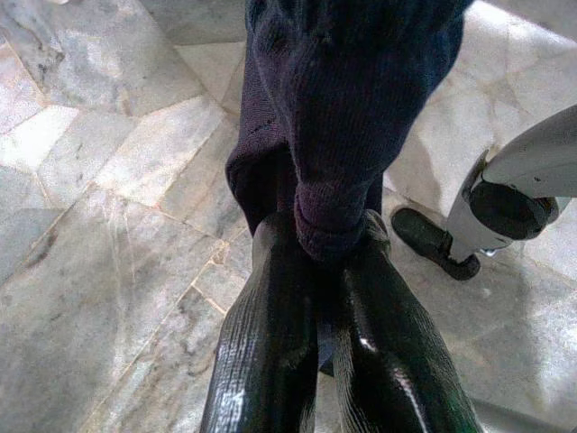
Query: what depth is the spot at pixel (489,110) at
Answer in a sentence.
Result: From the lens, the spot at pixel (489,110) is about 33.3 in away.
Query: Depth of the navy cloth seen at (343,108) from the viewer? Answer in a sentence.
Result: The picture puts the navy cloth seen at (343,108) at a depth of 2.3 in.
Query: Are the camera and the spot at pixel (189,399) separated by more than 10 in? Write 1 for yes and 0 for no.
Result: 1
Query: Now find how far the spot at pixel (86,157) is from the navy cloth seen at (343,108). Answer in a sentence.
Result: The estimated distance from the spot at pixel (86,157) to the navy cloth seen at (343,108) is 35.1 in.
